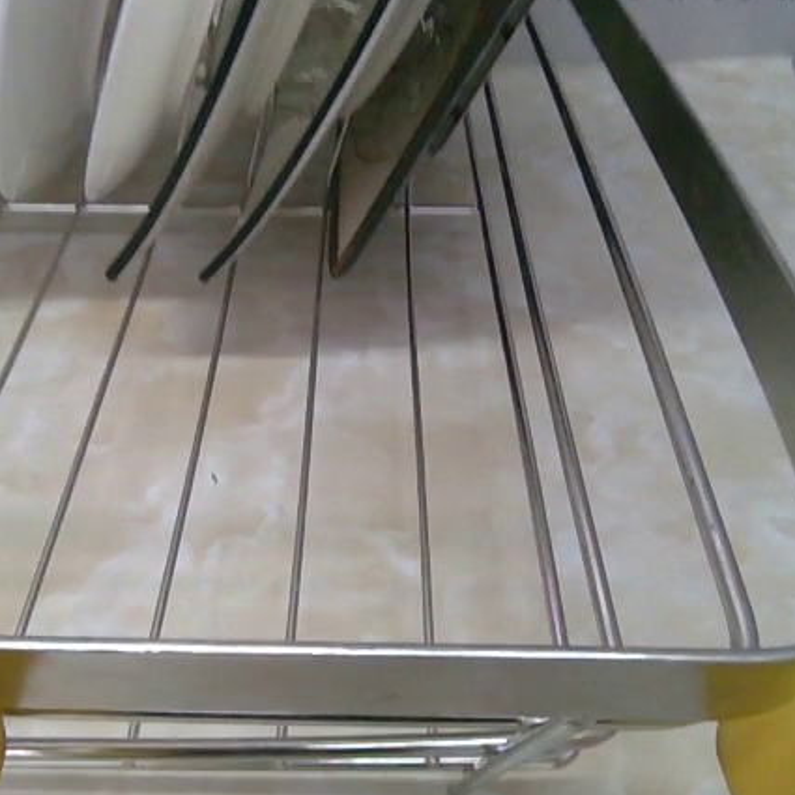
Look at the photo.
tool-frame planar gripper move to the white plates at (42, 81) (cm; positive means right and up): (-9.1, 7.3)
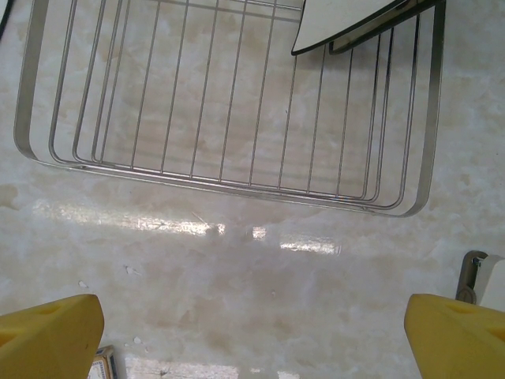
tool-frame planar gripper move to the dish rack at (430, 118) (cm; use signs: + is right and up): (14.5, 1.7)
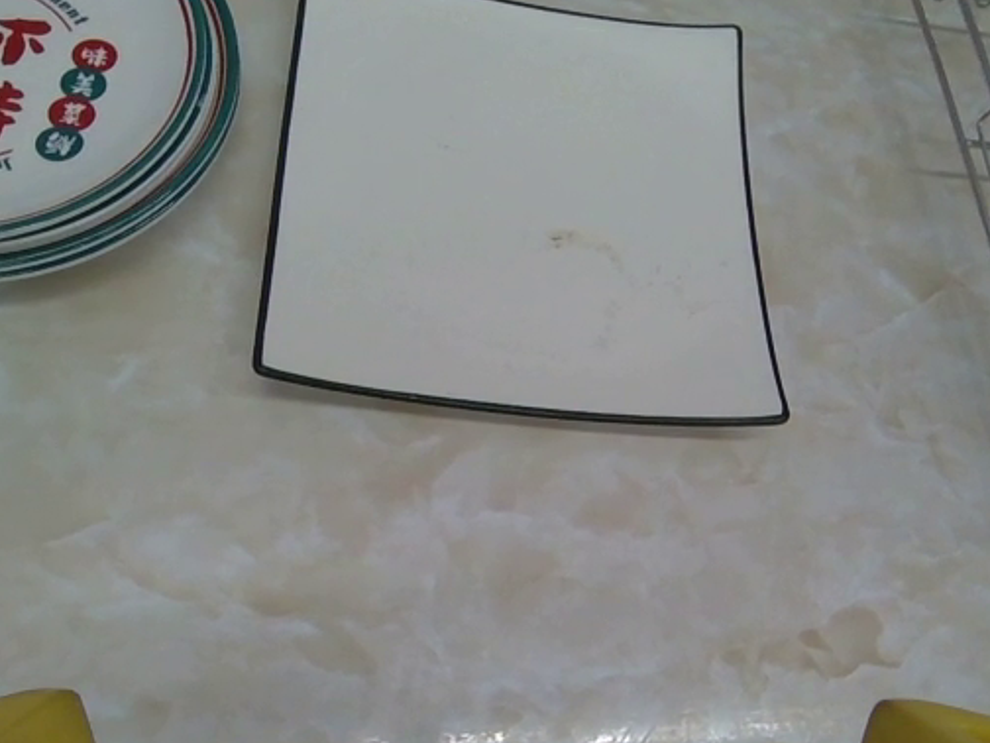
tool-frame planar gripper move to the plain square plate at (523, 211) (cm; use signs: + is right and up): (2.1, 1.6)
